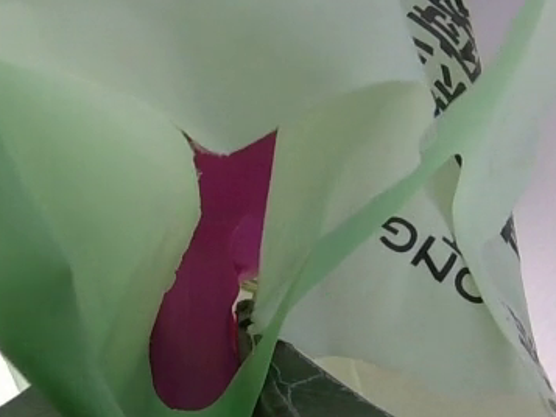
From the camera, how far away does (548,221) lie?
31.1 centimetres

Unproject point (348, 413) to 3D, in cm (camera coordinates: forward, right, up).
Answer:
(8.1, 0.9, -2.7)

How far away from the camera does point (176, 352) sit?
0.368 feet

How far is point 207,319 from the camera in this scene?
0.121m

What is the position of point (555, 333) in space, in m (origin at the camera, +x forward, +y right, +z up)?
(0.321, 0.138, -0.064)

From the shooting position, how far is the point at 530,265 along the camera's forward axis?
1.040 ft

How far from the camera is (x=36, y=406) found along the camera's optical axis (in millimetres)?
79

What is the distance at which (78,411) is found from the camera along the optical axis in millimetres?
68

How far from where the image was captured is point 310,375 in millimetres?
96

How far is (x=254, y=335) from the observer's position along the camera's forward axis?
0.114m

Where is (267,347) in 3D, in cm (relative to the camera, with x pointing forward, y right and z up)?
(10.4, -0.2, -2.4)

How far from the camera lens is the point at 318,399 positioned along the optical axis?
0.283ft
